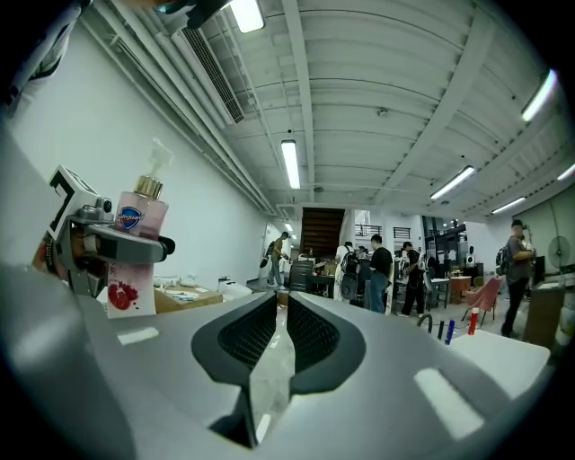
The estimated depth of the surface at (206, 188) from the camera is 2.03 m.
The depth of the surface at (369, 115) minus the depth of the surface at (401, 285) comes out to -1.71 m.
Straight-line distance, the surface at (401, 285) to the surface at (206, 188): 5.03 m.
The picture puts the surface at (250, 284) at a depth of 3.51 m.
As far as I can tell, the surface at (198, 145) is 1.67 m from the camera.
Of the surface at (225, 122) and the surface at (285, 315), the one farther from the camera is the surface at (285, 315).
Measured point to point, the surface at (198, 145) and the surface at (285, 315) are 3.23 m apart.
